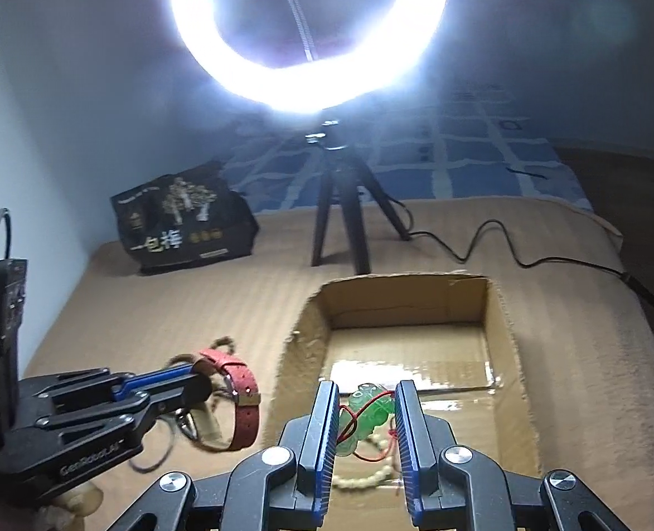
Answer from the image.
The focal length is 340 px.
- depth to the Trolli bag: Not found.
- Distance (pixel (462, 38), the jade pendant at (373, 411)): 152.3 cm.
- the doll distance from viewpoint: Not in the image.
